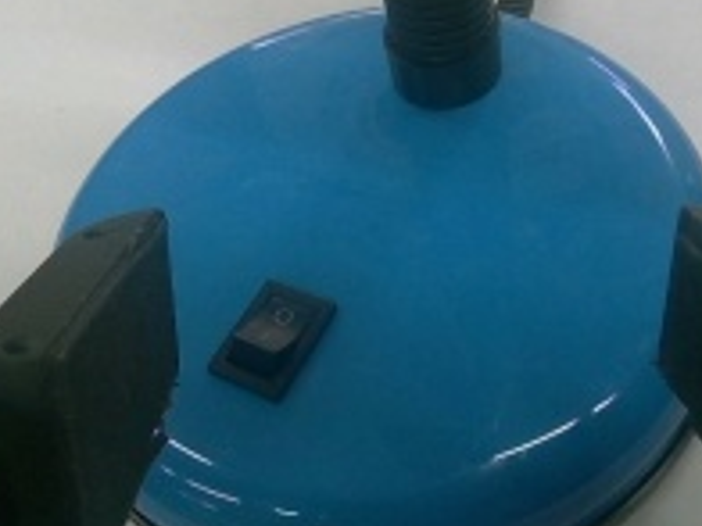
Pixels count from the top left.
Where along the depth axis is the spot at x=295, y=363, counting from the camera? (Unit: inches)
~5.3 inches
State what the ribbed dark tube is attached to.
The ribbed dark tube is attached to a round, glossy blue base.
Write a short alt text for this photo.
Two dark gripper fingers frame a shiny blue round base with a black rocker switch and a ribbed tube.
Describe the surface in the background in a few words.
A plain, pale whitish surface.
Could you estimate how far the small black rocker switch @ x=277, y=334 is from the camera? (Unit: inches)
~5.4 inches
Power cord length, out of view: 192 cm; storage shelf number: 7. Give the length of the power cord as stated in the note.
The power cord is 192 cm long.
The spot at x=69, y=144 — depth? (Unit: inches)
~8.6 inches
